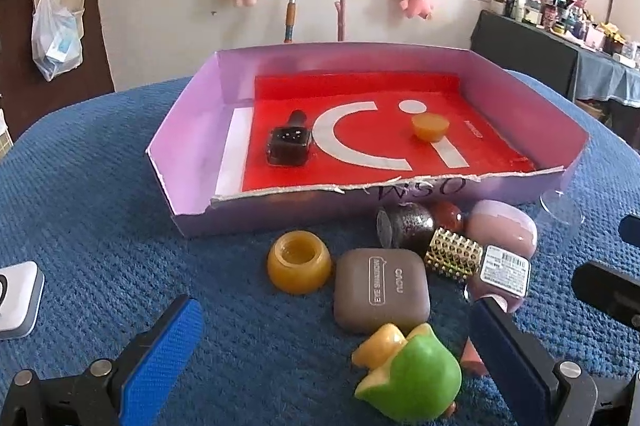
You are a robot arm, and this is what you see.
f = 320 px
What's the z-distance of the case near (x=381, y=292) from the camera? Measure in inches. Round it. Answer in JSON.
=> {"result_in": 6}
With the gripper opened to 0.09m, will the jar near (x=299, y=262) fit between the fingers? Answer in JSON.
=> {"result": true}
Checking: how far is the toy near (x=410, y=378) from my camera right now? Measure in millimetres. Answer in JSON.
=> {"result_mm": 108}
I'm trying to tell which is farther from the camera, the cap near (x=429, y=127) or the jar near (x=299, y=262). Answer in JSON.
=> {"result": "cap"}
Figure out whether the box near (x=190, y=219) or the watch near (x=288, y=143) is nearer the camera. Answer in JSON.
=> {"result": "box"}
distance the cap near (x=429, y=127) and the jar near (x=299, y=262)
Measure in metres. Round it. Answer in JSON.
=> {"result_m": 0.19}
